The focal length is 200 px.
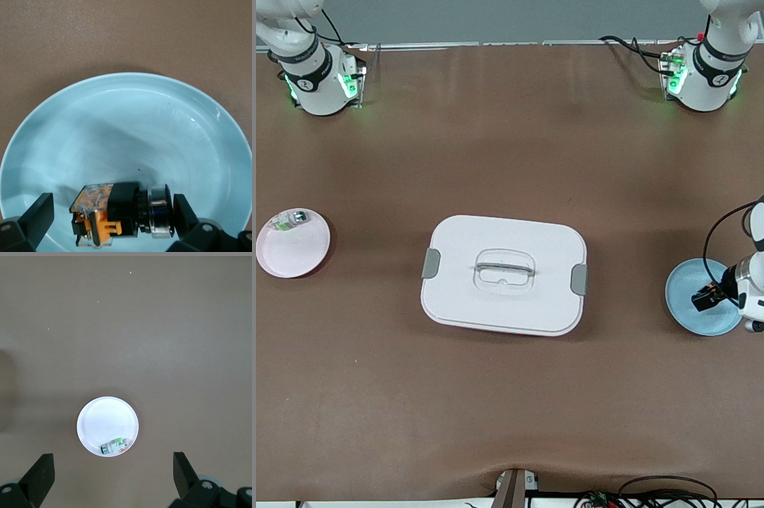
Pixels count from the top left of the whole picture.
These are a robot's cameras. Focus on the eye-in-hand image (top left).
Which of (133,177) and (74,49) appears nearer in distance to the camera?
(74,49)

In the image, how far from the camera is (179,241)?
0.088m

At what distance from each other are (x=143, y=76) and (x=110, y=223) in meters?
0.097

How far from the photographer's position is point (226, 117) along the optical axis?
13.4 centimetres

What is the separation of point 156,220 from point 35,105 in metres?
0.114

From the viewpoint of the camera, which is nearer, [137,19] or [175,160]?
[137,19]

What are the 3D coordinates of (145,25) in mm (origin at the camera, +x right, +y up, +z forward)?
(13, 67, 134)

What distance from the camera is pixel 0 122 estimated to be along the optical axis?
14.7 centimetres

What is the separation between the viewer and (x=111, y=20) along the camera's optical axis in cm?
13.2

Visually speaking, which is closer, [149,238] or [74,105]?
[74,105]

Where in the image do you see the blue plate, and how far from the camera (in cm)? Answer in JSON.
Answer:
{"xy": [125, 126], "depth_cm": 14.8}

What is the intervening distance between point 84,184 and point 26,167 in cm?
4.5

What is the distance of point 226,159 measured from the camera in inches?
5.99

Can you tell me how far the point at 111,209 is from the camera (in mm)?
131

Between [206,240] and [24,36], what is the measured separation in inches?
6.23

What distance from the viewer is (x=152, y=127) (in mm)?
149

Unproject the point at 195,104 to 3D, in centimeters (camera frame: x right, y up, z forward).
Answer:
(4.7, 1.5, 13.9)

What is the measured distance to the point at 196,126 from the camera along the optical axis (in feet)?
0.482

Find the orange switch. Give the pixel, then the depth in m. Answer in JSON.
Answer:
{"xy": [121, 213], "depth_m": 0.130}
